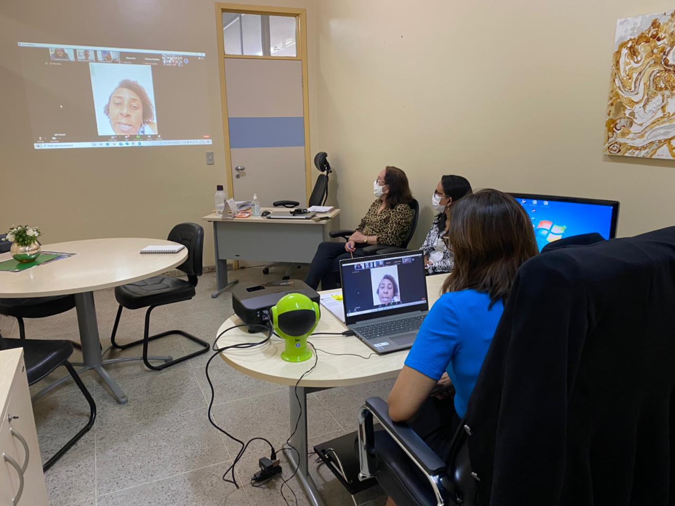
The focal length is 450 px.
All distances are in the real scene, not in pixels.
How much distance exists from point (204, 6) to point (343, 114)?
1.73 meters

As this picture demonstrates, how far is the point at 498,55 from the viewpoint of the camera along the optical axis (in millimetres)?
2661

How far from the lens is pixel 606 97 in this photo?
209cm

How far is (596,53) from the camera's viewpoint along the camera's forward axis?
6.92ft

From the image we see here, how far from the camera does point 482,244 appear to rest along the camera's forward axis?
3.98ft

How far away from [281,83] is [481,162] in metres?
2.83

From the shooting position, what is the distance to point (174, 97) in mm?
4599

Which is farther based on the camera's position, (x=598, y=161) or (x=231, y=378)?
(x=231, y=378)

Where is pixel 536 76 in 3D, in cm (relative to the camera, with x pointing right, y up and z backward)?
(106, 95, -243)

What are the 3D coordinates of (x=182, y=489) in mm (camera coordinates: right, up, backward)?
(-643, -981, -1880)

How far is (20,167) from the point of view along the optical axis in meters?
4.26

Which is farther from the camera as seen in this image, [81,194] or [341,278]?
[81,194]

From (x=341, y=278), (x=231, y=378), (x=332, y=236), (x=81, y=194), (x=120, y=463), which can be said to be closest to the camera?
(x=341, y=278)

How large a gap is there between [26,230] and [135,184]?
2.22 metres

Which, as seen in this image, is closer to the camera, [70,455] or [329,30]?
[70,455]

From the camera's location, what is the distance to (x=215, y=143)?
4.81 meters

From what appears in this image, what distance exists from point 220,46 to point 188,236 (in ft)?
8.30

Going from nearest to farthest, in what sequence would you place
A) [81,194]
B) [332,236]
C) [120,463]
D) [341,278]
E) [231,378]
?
[341,278], [120,463], [231,378], [332,236], [81,194]

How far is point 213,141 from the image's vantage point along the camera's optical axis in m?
4.79

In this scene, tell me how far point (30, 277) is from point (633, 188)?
114 inches

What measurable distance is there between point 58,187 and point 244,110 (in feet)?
6.47

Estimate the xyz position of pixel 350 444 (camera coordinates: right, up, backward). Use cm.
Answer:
(5, -82, -194)

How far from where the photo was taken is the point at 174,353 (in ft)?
10.2
